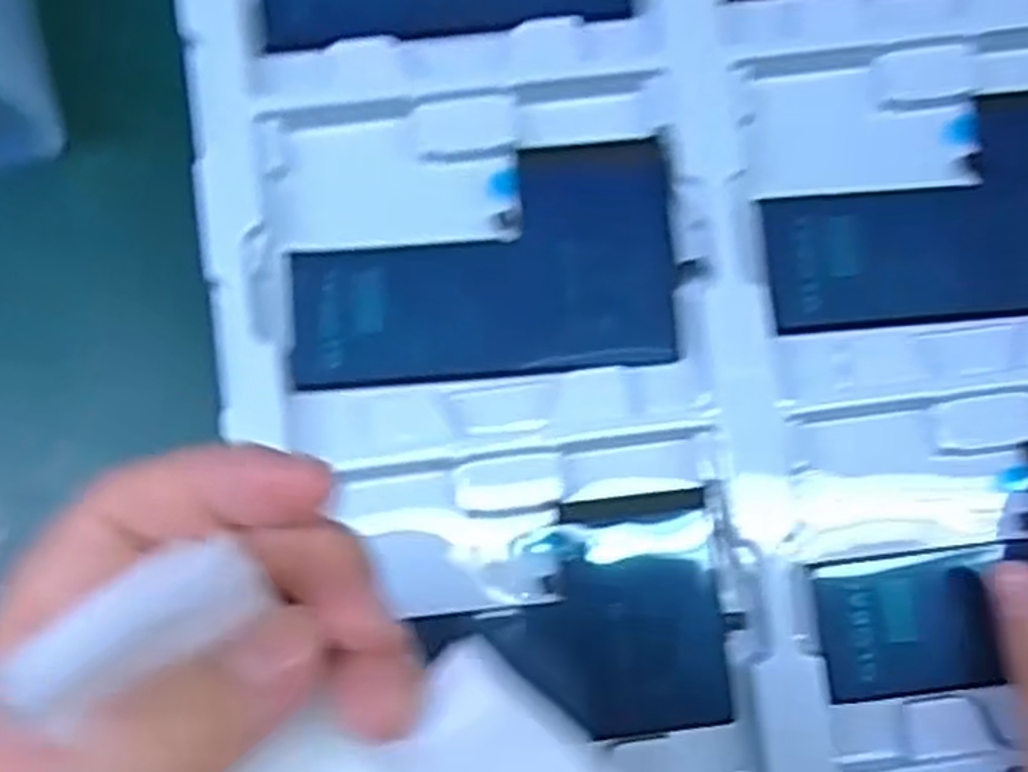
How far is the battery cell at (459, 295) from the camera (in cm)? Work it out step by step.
Opposite edges: (290, 285), (673, 251)
Actual size ≈ 10.9 cm
Size in pixels = √((673 − 290)² + (285 − 251)²) = 385 px
Focal length ≈ 1040 px
Distance from the camera = focal length × actual size ÷ size in pixels = 1040 × 10.9 ÷ 385 = 29.4 cm
